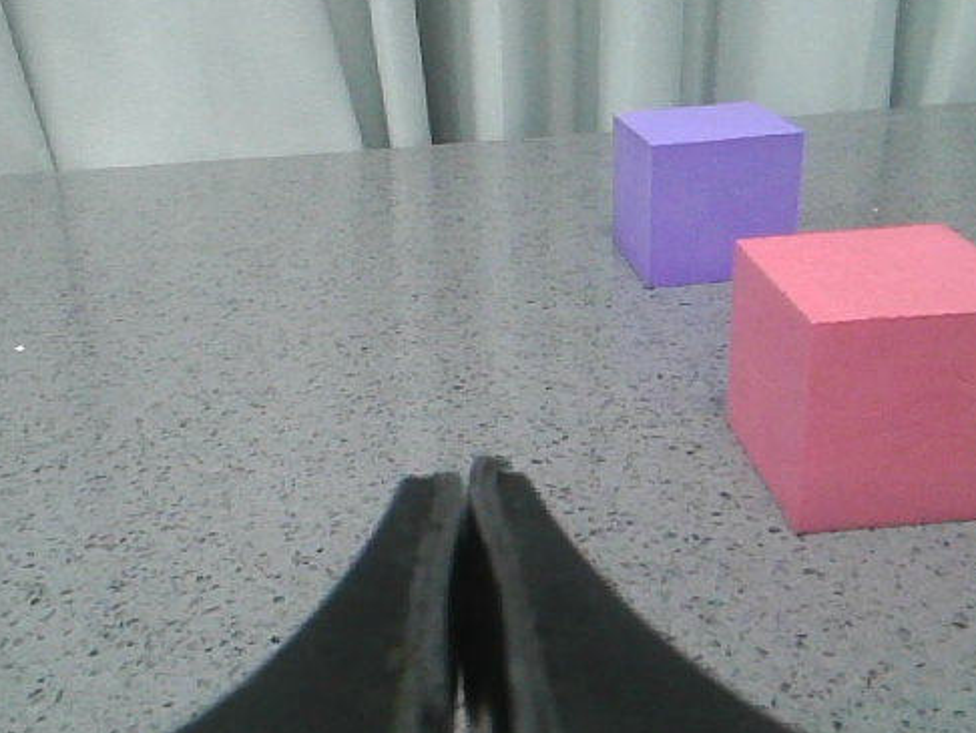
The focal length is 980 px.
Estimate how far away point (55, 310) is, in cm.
42.1
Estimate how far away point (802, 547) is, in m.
0.244
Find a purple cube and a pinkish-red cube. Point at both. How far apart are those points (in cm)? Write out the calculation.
Purple cube: at (707, 175), depth ≈ 38.4 cm
Pinkish-red cube: at (894, 356), depth ≈ 23.1 cm
Gap in the image plane ≈ 6.3 cm
Depth gap = 38.4 − 23.1 = 15.3 cm
Total distance = √(gap in the image plane² + depth gap²) = √(6.3² + 15.3²) = 16.5 cm
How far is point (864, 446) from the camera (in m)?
0.240
